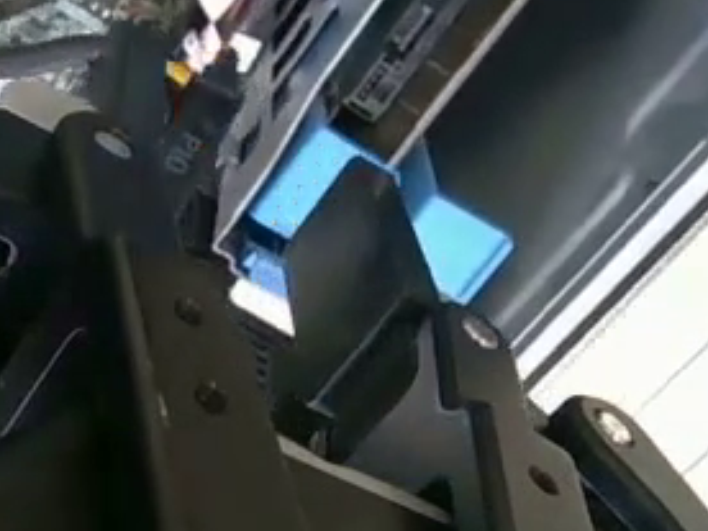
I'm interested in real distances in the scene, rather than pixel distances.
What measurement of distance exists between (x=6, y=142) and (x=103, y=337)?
34 mm

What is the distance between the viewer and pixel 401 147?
218 mm

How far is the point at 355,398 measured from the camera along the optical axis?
5.11 inches

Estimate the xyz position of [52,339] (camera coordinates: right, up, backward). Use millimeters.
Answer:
(-30, -7, -98)

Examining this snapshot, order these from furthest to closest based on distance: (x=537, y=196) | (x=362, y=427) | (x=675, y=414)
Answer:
(x=675, y=414) → (x=537, y=196) → (x=362, y=427)

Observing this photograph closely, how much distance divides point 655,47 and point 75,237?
185mm

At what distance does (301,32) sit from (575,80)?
0.073 meters

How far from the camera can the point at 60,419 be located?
3.31 inches

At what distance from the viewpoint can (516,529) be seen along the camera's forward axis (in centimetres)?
9.2

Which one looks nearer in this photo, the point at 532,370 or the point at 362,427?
the point at 362,427

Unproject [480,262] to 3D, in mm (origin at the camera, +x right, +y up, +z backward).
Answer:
(27, 1, -228)

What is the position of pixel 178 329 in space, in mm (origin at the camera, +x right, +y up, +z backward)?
(-16, -6, -89)

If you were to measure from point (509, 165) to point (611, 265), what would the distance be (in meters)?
0.067

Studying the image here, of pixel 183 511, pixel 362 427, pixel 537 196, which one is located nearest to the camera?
pixel 183 511

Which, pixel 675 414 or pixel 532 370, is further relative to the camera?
pixel 675 414

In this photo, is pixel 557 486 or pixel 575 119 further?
pixel 575 119

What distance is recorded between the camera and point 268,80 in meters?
0.270

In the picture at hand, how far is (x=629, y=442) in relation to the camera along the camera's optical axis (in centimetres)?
12.6

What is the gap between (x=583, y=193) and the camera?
0.241 m

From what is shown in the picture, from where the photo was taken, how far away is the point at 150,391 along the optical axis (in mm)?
81

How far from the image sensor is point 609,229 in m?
0.226

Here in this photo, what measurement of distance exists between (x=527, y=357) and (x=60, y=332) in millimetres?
148
